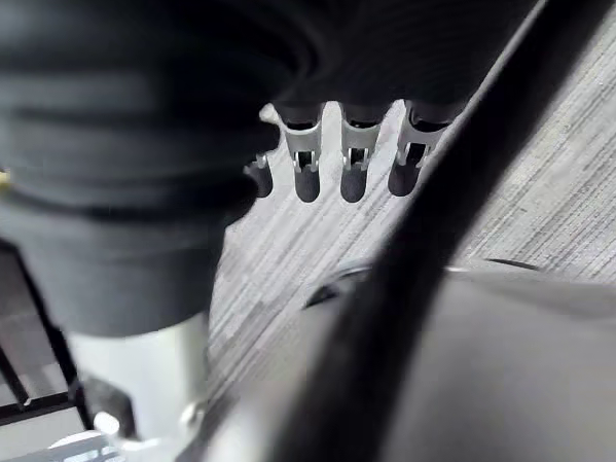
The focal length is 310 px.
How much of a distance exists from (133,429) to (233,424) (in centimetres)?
6.4

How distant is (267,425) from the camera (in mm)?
131

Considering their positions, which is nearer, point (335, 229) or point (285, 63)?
point (285, 63)

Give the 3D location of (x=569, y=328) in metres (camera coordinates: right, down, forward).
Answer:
(0.102, 0.038, 0.122)

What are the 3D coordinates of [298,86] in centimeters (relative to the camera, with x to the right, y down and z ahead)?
(-0.2, -3.7, 8.1)

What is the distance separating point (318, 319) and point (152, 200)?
12.2 centimetres

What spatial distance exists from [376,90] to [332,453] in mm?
124

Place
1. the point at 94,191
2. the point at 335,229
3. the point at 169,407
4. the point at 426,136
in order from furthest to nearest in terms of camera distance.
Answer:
1. the point at 335,229
2. the point at 426,136
3. the point at 169,407
4. the point at 94,191

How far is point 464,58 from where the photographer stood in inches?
3.10

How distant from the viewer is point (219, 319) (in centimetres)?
112.8

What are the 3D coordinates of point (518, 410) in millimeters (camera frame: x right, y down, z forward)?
(80, 68, 116)

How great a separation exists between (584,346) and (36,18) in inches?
6.84

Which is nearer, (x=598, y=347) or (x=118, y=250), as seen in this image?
(x=118, y=250)

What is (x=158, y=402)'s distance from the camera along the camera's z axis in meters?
0.09

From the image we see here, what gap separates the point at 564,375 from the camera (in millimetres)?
109

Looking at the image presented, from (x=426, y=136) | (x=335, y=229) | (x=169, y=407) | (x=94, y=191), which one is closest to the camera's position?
(x=94, y=191)

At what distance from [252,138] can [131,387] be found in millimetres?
77

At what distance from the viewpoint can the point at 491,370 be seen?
0.431 ft

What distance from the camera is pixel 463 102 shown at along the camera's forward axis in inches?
3.62

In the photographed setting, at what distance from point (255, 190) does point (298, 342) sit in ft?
0.33

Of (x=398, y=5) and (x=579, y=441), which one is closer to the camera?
(x=398, y=5)

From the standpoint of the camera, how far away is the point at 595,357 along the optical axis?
11.1cm

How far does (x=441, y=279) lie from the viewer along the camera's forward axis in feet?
0.53
